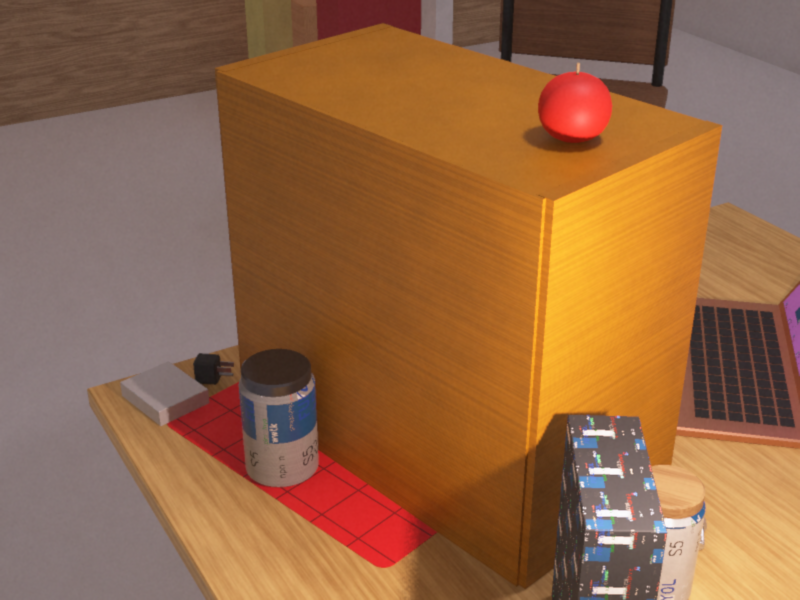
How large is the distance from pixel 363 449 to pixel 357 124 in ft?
1.188

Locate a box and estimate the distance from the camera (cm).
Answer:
(608, 514), 84.7 cm

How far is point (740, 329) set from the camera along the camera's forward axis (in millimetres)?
1460

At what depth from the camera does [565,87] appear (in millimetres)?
939

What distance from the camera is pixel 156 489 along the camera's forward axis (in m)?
1.199

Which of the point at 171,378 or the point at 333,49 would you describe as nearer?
the point at 333,49

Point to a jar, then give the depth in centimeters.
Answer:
(279, 417), 114.7 centimeters

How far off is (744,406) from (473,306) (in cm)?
49.0

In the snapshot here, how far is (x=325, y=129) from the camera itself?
104.2cm

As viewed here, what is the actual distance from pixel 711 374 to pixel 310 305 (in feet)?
1.715

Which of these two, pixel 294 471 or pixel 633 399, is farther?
pixel 294 471

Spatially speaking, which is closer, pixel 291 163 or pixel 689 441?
pixel 291 163

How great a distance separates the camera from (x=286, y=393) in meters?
1.139

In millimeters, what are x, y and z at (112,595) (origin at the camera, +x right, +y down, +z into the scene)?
(-486, 500, 1894)

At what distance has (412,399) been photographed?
3.575ft

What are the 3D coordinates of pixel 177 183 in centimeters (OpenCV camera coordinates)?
(-67.2, -35.2, 338.3)

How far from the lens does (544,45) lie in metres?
2.798

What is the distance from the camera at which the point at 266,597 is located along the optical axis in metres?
1.061

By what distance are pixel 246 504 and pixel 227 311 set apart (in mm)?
1574
